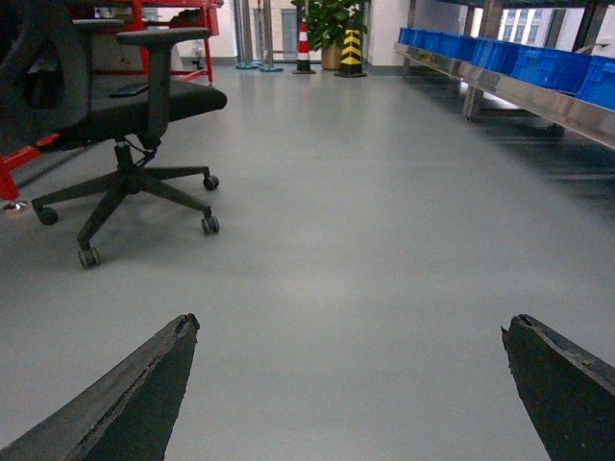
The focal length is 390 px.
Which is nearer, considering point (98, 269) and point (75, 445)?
point (75, 445)

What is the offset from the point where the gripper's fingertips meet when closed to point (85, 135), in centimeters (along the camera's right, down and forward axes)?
(-63.2, -30.4, 93.8)

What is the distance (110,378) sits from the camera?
0.08 meters

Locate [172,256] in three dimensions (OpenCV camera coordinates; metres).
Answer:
(-0.435, 0.055, 1.180)

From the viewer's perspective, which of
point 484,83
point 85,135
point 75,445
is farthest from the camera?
point 484,83

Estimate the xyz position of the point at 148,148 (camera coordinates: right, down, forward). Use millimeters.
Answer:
(-586, -321, 1354)

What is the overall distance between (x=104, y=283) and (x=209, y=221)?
14.45 inches

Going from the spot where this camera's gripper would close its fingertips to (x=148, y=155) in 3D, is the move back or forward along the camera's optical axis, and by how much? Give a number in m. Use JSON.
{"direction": "forward", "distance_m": 1.043}

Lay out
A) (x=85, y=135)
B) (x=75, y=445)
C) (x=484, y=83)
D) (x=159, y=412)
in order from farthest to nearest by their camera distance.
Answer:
(x=484, y=83) > (x=85, y=135) > (x=159, y=412) > (x=75, y=445)

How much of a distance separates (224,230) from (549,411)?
128.5cm

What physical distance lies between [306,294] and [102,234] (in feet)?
2.50

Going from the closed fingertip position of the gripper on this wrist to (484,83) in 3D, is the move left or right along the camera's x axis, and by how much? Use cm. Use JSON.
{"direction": "right", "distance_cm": 90.9}

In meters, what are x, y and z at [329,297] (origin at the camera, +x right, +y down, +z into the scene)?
(0.039, 0.154, 1.016)

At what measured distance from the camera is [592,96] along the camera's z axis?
4.552 ft

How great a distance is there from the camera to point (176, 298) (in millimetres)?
1013

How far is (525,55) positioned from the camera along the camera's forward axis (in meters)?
1.73

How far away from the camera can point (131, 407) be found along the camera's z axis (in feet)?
0.24

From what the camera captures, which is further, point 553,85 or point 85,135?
point 553,85

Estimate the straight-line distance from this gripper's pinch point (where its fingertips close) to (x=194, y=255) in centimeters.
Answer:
114.8

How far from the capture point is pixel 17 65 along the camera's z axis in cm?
94.5

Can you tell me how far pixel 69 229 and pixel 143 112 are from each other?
0.55 metres

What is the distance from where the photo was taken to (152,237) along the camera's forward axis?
1.28 metres

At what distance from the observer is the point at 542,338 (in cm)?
8.5

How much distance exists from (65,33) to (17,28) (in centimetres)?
29.0

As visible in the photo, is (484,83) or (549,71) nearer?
(549,71)

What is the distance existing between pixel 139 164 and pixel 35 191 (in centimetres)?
81.2

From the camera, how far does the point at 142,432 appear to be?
7.9cm
